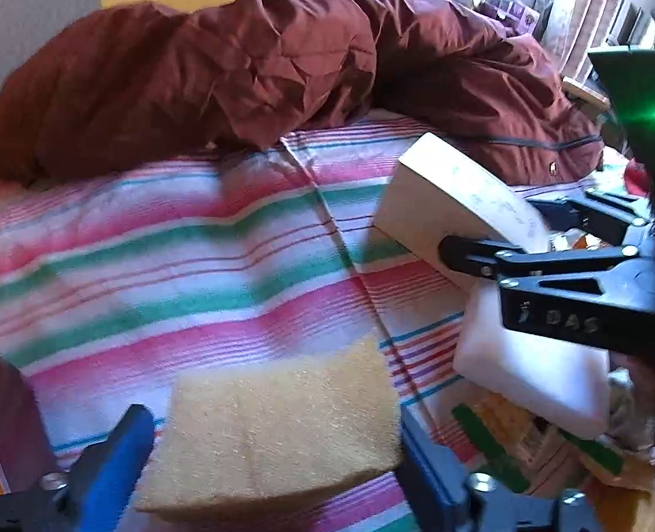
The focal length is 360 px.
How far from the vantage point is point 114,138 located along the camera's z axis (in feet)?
0.583

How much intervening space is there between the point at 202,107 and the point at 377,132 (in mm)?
147

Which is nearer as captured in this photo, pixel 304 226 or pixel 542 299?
pixel 542 299

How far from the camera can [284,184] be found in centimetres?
22.0

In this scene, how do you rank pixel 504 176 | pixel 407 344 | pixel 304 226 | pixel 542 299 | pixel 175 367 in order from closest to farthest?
1. pixel 542 299
2. pixel 175 367
3. pixel 407 344
4. pixel 304 226
5. pixel 504 176

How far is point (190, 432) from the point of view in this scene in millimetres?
82

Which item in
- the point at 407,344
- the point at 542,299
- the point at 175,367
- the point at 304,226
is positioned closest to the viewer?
the point at 542,299

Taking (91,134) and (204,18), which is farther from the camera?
(91,134)

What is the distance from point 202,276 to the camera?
0.574ft

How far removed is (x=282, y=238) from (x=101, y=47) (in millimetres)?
171

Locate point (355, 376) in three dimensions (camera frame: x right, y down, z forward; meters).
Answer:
(0.009, 0.033, 0.103)

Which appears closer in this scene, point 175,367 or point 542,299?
point 542,299

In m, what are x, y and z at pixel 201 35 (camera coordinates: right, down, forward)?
(-0.060, -0.126, 0.152)

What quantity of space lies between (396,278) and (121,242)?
15.5cm

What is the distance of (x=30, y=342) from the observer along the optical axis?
0.129 metres

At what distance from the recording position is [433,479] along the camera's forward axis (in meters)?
0.075

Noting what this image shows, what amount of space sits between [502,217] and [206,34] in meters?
0.183

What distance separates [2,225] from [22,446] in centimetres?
17.2

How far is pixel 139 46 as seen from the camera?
0.156 metres

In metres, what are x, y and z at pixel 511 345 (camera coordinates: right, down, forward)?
(0.086, 0.033, 0.147)

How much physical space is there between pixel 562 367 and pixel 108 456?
18.9 cm

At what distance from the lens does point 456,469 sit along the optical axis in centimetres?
7.7

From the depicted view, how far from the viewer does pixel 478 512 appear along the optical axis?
0.063 metres
